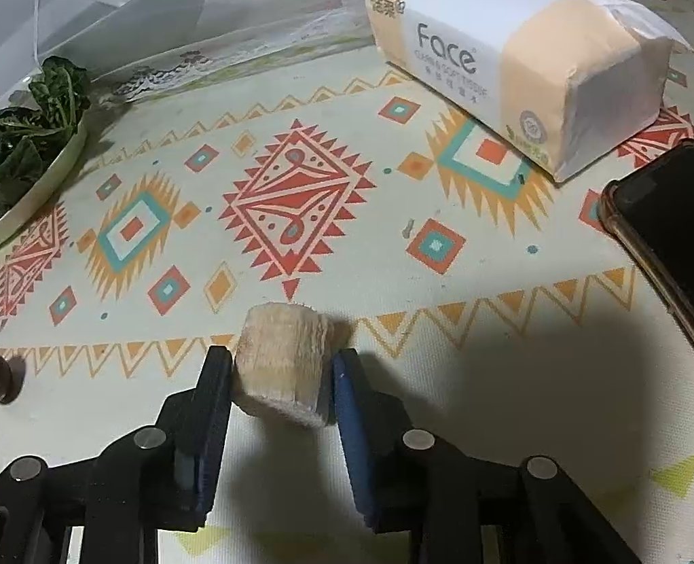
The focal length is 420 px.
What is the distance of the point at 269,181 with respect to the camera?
7.65 inches

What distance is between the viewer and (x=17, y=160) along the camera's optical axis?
20.2cm

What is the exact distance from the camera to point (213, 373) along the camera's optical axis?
4.02 inches

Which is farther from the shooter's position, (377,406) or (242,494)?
(242,494)

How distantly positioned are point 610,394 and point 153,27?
35.6 cm

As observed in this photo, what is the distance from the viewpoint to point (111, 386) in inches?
5.88

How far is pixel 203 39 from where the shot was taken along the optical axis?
26.6 centimetres

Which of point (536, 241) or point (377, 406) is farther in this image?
point (536, 241)

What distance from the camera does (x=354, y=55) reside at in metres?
0.245

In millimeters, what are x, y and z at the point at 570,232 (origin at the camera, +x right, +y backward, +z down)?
(86, -143, -17)

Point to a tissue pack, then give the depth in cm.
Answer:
(516, 51), 12.5 cm

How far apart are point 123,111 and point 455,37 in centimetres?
28.0

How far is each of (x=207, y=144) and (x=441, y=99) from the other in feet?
0.446

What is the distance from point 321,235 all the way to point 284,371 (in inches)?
2.90

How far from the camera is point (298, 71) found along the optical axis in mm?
251

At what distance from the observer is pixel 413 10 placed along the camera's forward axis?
0.534 ft

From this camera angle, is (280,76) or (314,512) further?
(280,76)

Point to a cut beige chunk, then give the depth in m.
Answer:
[280,369], 0.109 m

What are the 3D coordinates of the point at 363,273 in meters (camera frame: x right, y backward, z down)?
(0.006, -0.155, -0.003)
